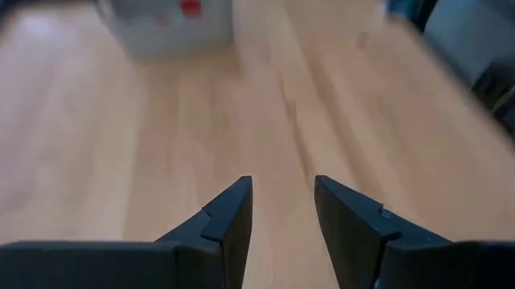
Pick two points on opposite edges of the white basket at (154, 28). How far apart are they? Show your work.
True size ≈ 17.4 cm
Edges: (109, 28), (232, 28)
Apparent size = 232 − 109 = 123 px
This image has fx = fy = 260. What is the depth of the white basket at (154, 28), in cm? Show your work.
Depth = focal length × true size / apparent size = 260 × 17.4 / 123 = 36.8 cm
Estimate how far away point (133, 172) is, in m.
0.274
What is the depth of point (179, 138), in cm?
29.6
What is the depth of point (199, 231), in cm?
6.2
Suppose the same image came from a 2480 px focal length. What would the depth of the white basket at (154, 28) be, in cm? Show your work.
Depth = focal length × true size / apparent size = 2480 × 17.4 / 123 = 350.8 cm
